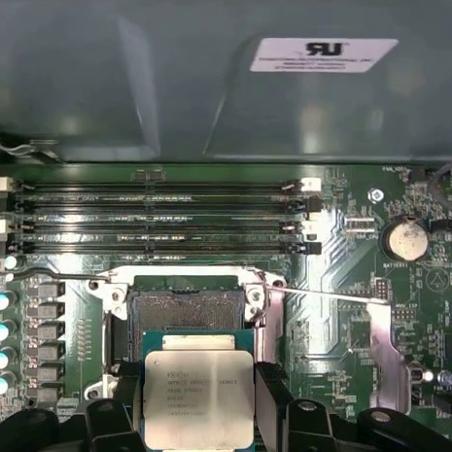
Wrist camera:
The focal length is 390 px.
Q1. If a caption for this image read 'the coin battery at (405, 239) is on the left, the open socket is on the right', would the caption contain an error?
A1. Yes

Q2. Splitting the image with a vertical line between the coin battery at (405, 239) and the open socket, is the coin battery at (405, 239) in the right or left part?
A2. Right

